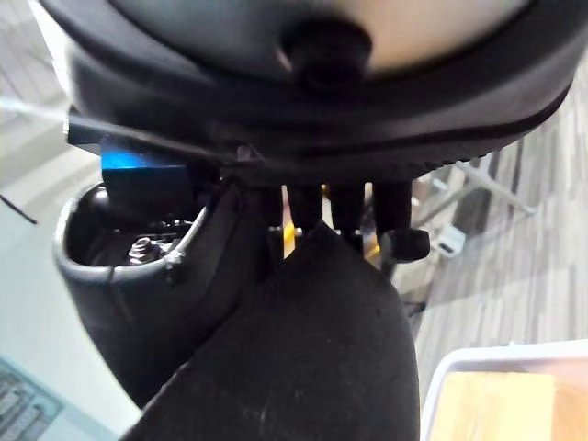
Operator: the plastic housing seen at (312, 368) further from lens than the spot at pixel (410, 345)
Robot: no
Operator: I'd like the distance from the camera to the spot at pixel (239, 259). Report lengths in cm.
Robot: That's 6.0 centimetres.
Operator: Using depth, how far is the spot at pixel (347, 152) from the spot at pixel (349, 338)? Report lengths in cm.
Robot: Just about 4.2 centimetres.
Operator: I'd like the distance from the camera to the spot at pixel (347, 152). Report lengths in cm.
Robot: Roughly 6.1 centimetres from the viewpoint.
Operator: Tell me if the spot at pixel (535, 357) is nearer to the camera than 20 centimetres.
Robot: no
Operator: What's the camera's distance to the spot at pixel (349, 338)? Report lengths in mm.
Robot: It's about 64 millimetres away.
